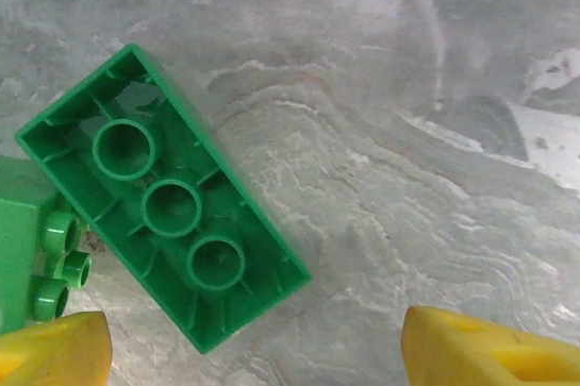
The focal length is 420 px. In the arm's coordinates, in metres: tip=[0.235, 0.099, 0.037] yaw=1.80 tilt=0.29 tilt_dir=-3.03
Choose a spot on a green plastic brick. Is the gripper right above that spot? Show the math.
Green plastic brick: pixel (125, 146)
Going straight down, the gripper lands at: (256, 326)
Gap right in the picture ~ -0.029 m
Gap up in the picture ~ 0.042 m
Picture right, in the arm's axes = (cos(yaw), sin(yaw)) = (cos(1.80), sin(1.80)) = (-0.227, 0.974)
Picture up, in the arm's axes = (-sin(yaw), cos(yaw)) = (-0.974, -0.227)
Move = gap right * picture right + gap up * picture up = -0.029 * (-0.227, 0.974) + 0.042 * (-0.974, -0.227) = (-0.034, -0.038) m
New position = tip + move = (0.235, 0.099) + (-0.034, -0.038) = (0.201, 0.061) m
Distance to move = sqrt((-0.034)**2 + (-0.038)**2) = 0.051 m
Lined up (within 0.02 m)? 0.051 >= 0.02, so no
